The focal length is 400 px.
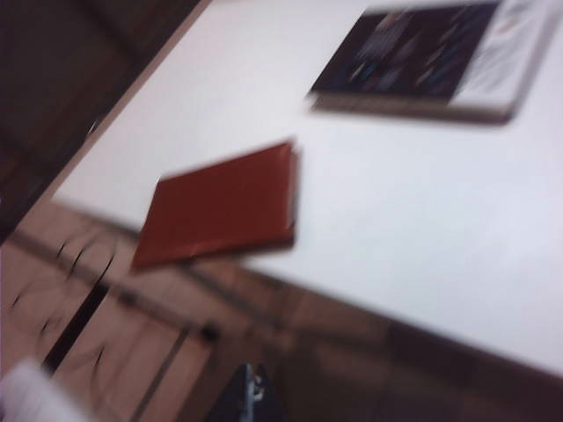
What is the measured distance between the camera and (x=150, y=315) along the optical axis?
1542 millimetres

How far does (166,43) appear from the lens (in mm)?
3346

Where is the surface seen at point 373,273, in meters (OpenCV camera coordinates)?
(0.078, 0.057, 0.357)

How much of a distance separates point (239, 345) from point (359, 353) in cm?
39.9

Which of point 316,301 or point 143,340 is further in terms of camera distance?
point 143,340

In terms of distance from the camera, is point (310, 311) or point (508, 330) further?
point (310, 311)

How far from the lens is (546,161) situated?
1.127 feet

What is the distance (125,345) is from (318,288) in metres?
1.379

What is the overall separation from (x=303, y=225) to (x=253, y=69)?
0.364m

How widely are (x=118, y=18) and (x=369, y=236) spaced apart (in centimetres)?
336.2

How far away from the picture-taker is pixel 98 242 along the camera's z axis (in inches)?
78.74

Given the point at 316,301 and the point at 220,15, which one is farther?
the point at 316,301

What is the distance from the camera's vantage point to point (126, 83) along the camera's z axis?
3.191m

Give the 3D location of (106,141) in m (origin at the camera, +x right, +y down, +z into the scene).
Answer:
(-0.351, -0.132, 0.780)

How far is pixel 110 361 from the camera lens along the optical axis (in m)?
1.503

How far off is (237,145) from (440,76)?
0.908 feet

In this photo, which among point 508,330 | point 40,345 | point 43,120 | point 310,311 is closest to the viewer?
point 508,330

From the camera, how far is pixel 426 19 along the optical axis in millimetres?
496

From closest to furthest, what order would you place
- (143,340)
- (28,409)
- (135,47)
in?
1. (28,409)
2. (143,340)
3. (135,47)

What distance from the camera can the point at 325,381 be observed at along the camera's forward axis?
3.568 ft

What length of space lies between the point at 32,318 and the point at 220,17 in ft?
5.731

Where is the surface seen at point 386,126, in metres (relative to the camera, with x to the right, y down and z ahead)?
(0.114, -0.095, 0.456)

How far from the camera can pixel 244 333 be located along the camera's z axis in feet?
4.246
